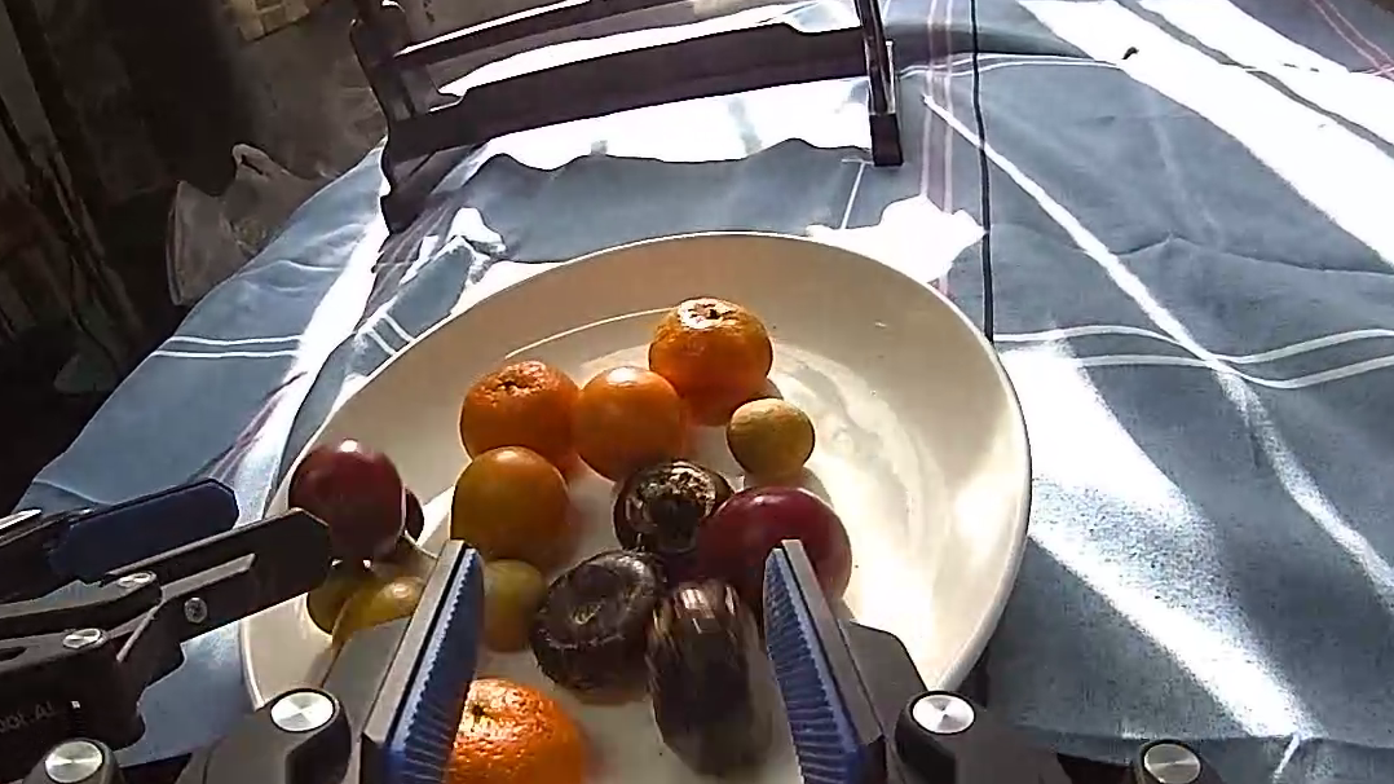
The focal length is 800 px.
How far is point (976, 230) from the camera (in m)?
0.340
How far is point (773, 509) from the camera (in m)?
0.197
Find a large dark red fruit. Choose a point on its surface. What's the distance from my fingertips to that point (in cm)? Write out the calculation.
Where the fingertips would meet: at (634, 580), depth ≈ 12.9 cm
Large dark red fruit: at (345, 487), depth ≈ 22.3 cm
Forward = object depth − fingertip depth = 22.3 − 12.9 = 9.4 cm
Right of the fingertips ≈ -8.4 cm
Down from the fingertips ≈ 0.1 cm
Total distance = √(forward² + right² + down²) = √(9.4² + (-8.4)² + 0.1²) = 12.6 cm
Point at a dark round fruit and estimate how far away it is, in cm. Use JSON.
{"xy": [590, 626], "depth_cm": 20.5}
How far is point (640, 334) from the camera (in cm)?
32.8
